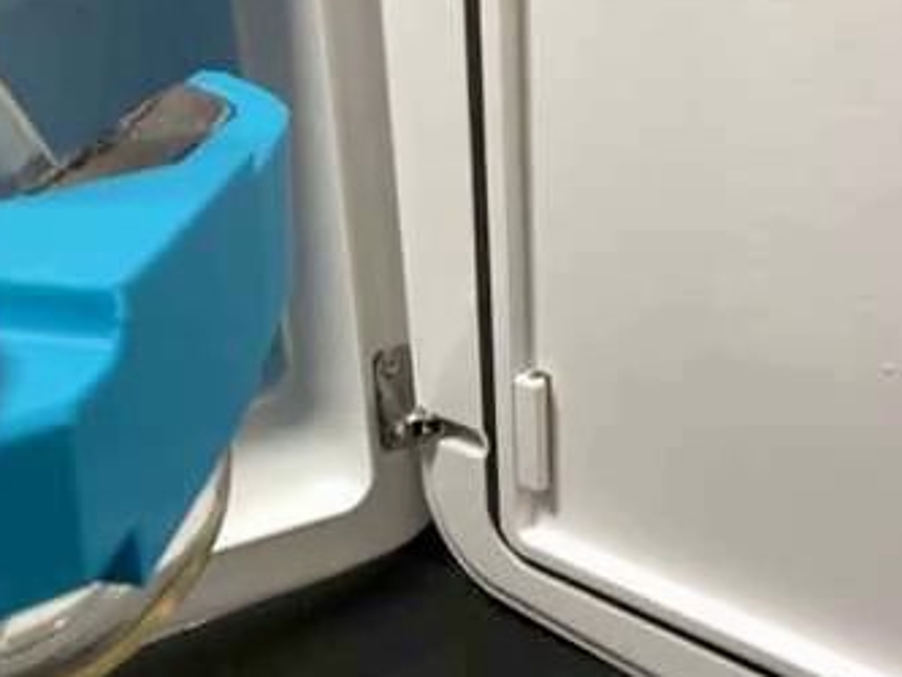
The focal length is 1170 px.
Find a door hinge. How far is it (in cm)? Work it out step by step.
Pixel: (404, 421)
Edge pixels: (390, 347), (417, 444)
Size in the image = √((417 - 390)² + (444 - 347)²) = 101 px
Real size ≈ 2.9 cm
Distance from the camera = focal length × real size / size in the image = 1170 × 2.9 / 101 = 33.6 cm
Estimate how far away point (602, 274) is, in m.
0.28
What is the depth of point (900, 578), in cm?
25.7
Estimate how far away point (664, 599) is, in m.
0.30
